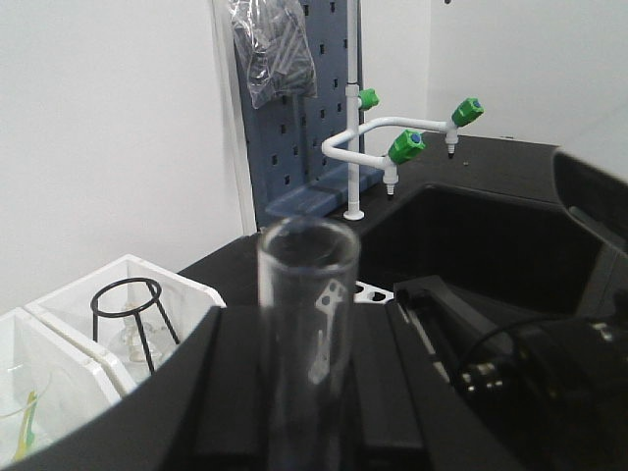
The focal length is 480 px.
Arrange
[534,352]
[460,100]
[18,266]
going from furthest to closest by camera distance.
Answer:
[460,100]
[18,266]
[534,352]

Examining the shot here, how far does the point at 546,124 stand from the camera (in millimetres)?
1339

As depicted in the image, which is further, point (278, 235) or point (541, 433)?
point (541, 433)

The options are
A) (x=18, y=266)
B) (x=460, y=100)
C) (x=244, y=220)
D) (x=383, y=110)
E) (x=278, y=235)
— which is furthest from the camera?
(x=460, y=100)

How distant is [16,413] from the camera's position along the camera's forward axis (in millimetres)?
465

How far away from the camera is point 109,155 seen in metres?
0.711

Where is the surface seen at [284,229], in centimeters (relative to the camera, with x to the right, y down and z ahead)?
(-0.5, 0.3, 10.5)

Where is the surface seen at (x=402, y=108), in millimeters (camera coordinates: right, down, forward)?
(283, -316, 1418)

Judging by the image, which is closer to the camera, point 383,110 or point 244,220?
point 244,220

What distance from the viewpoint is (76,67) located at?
0.647 m

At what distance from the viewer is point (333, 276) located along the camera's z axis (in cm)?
8.9

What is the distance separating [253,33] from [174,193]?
29.8cm

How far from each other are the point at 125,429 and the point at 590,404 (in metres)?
0.206

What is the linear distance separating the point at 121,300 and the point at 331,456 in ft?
1.871

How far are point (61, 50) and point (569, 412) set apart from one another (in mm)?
671

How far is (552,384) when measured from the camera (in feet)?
0.720

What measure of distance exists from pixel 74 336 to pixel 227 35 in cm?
52.9

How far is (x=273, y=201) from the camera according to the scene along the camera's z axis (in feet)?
3.215

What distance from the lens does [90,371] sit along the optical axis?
19.12 inches

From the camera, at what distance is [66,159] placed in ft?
2.171

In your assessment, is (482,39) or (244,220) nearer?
(244,220)

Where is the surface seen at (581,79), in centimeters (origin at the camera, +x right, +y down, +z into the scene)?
(70.4, -35.0, 124.7)

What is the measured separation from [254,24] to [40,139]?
0.382 m
